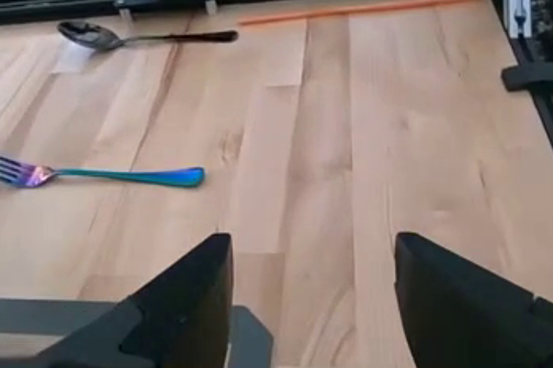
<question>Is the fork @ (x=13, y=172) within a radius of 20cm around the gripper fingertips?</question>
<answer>No</answer>
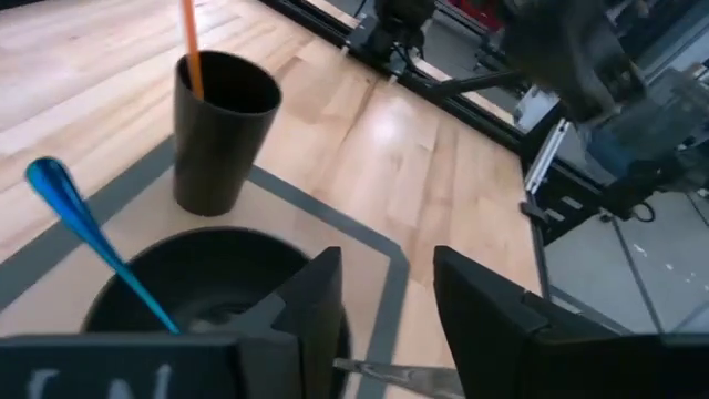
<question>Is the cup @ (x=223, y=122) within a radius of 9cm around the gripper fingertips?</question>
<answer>No</answer>
